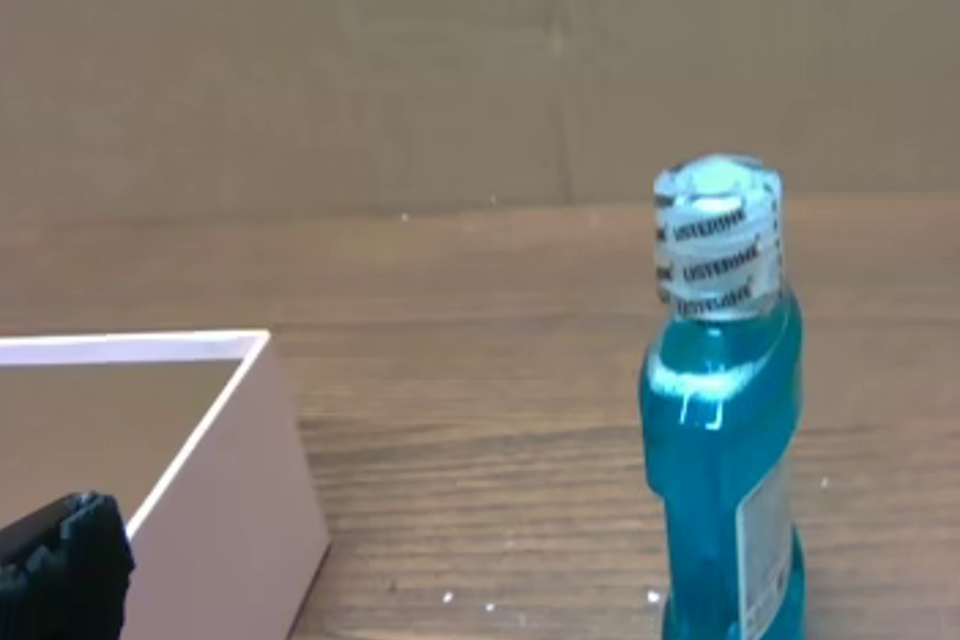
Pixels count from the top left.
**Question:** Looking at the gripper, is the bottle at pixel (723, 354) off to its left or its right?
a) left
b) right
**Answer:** b) right

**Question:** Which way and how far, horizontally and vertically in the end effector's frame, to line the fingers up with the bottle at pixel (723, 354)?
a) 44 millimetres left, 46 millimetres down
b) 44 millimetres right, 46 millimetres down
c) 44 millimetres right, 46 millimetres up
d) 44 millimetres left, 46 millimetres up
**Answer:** b) 44 millimetres right, 46 millimetres down

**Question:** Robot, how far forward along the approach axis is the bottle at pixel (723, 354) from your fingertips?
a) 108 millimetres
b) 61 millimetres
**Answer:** a) 108 millimetres

